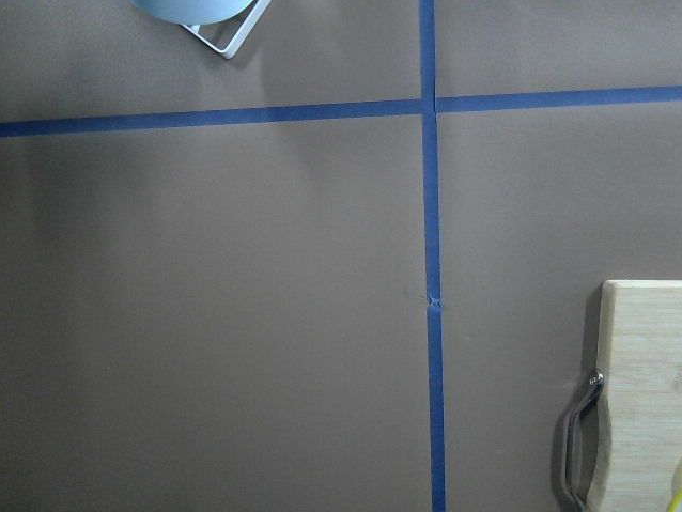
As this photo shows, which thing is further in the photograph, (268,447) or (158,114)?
(268,447)

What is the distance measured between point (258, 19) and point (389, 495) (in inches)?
13.77

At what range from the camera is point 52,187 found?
1.158ft

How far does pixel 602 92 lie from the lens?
1.083 ft

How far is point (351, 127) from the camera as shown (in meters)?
0.340

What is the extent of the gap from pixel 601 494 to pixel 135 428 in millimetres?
340

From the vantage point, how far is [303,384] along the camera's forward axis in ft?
1.184

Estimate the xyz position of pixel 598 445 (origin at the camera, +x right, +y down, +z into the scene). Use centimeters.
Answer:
(18.4, 13.6, 35.4)

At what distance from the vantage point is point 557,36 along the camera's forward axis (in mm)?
327

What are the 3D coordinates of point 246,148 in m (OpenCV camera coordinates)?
(-0.065, -0.075, 0.344)

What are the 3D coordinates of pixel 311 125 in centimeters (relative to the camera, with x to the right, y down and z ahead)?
(-2.0, -8.9, 34.1)

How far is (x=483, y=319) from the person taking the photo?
35.0 cm

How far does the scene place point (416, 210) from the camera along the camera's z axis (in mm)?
344

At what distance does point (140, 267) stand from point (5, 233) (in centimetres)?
10.1

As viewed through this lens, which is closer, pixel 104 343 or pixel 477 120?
pixel 477 120

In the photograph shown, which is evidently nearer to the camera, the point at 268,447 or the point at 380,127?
the point at 380,127

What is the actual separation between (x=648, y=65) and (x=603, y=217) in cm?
10.3

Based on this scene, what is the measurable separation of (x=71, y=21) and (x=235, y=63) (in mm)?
117

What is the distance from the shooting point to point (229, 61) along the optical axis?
0.339 metres

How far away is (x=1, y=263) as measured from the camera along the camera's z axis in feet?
1.182

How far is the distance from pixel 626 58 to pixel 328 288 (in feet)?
0.824
